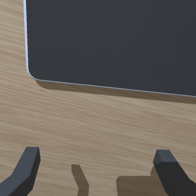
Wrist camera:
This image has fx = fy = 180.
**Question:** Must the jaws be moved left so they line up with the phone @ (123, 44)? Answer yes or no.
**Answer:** No.

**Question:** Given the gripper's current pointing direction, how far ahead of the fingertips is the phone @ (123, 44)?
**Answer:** Looks like 3.9 cm.

